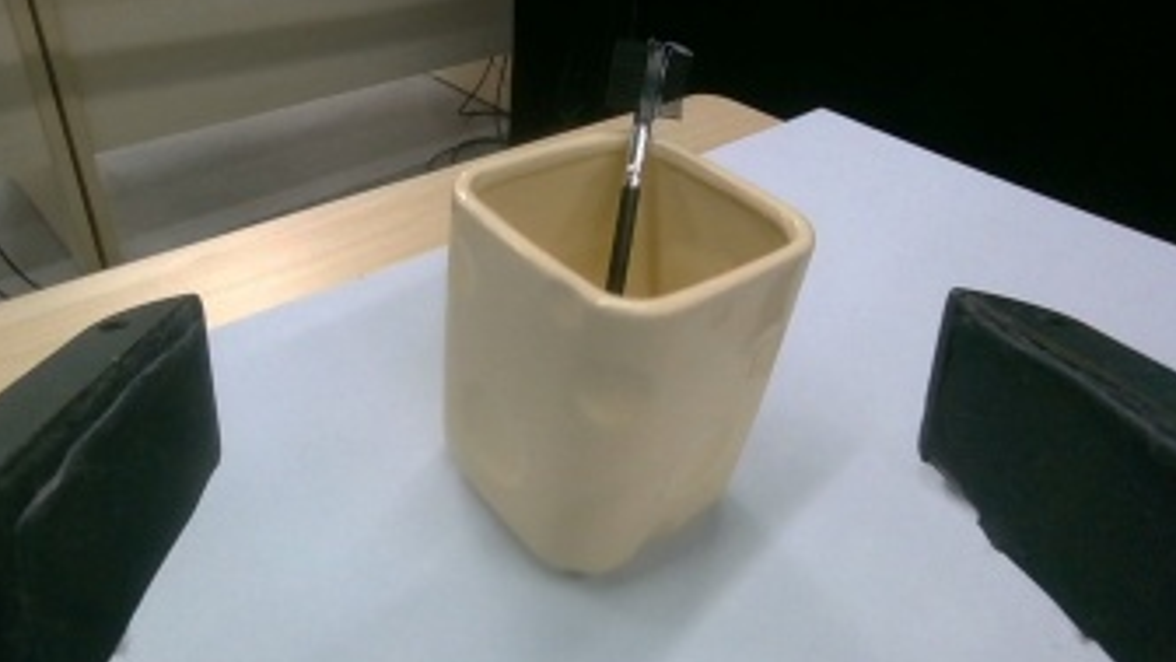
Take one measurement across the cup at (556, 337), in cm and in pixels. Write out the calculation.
Real size ≈ 9.6 cm
Endpoints: (449, 300), (757, 406)
Size in the image = √((757 − 449)² + (406 − 300)²) = 326 px
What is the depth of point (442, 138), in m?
2.036
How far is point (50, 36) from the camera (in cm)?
119.6
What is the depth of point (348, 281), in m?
0.390
